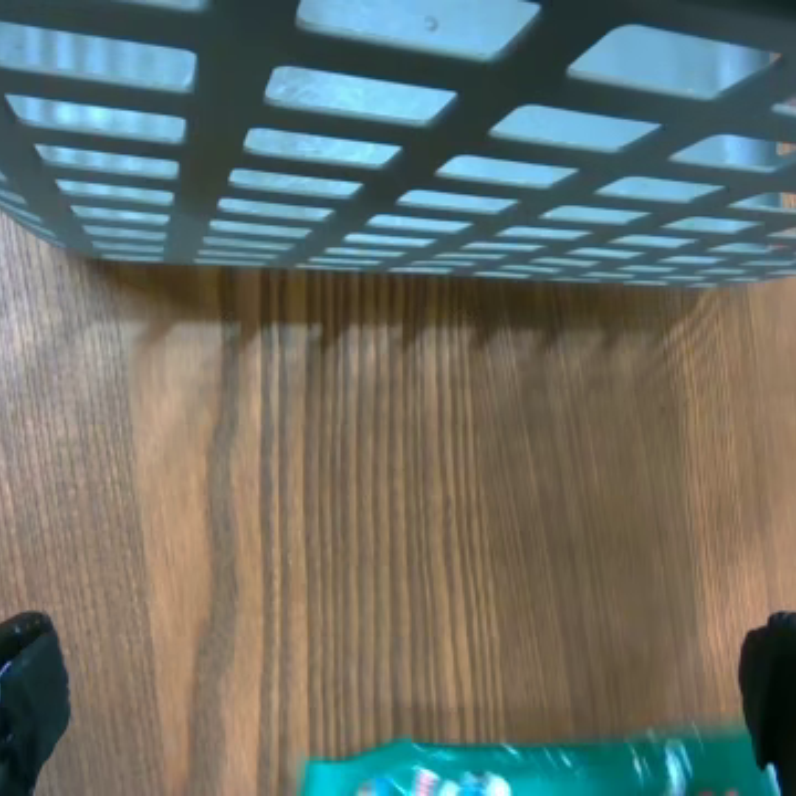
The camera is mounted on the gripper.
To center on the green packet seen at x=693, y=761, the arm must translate right.
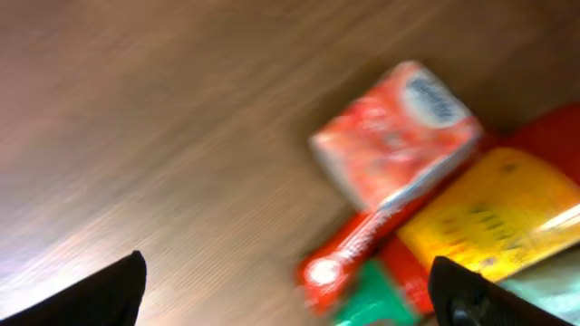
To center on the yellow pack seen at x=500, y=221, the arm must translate right.
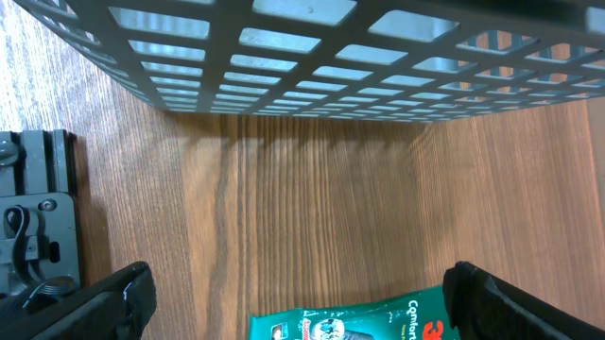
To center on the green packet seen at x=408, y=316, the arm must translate right.
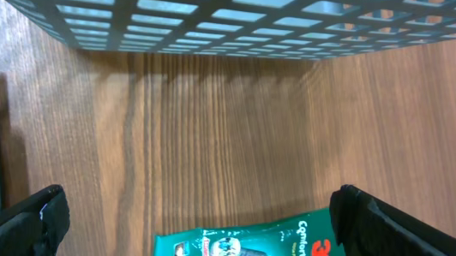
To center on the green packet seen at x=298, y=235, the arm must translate right.
